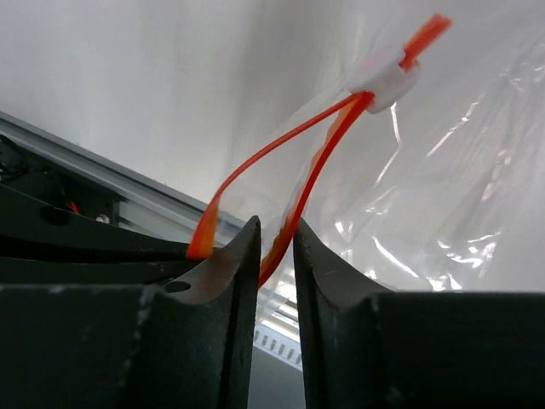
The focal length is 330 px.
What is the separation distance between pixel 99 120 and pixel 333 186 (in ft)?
0.89

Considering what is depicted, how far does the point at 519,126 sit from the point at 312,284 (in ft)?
0.77

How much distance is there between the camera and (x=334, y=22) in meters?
0.25

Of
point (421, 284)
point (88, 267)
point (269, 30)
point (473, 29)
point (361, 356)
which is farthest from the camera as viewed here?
point (421, 284)

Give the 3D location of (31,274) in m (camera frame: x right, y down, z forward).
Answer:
(-0.078, 0.022, 0.105)

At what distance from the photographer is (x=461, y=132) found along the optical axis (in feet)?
0.82

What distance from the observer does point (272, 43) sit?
0.28m

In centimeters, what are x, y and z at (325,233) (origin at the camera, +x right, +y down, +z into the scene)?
(4.7, 2.5, 32.0)

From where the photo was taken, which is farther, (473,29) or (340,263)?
(473,29)

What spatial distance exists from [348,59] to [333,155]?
78mm

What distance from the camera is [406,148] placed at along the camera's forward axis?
0.875 ft

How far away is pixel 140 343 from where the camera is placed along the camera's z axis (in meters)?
0.04

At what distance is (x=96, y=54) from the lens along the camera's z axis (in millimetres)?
341

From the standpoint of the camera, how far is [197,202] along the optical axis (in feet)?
1.19

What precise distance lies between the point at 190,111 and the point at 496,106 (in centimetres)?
25.9

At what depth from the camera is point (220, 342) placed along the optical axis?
2.43 inches

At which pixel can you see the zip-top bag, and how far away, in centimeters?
(442, 196), 27.0 centimeters

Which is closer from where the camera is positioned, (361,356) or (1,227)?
(361,356)
